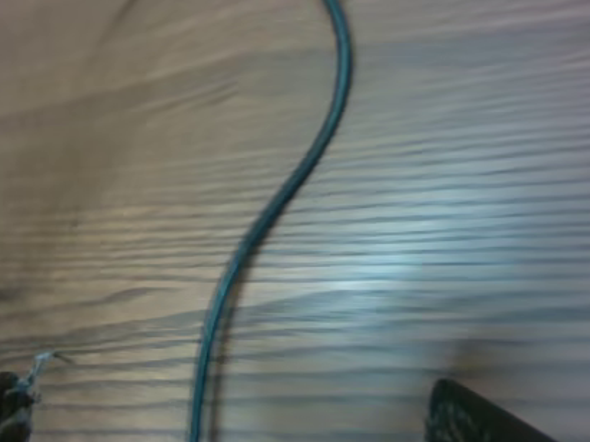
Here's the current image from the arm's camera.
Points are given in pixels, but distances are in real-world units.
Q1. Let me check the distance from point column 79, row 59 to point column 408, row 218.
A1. 7.1 inches

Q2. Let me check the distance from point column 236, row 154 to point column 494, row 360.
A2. 4.7 inches

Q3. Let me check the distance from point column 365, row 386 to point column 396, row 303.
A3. 1.2 inches

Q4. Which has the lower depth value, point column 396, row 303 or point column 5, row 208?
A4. point column 396, row 303

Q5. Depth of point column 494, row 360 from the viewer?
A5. 6.1 inches

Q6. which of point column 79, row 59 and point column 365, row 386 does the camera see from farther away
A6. point column 79, row 59

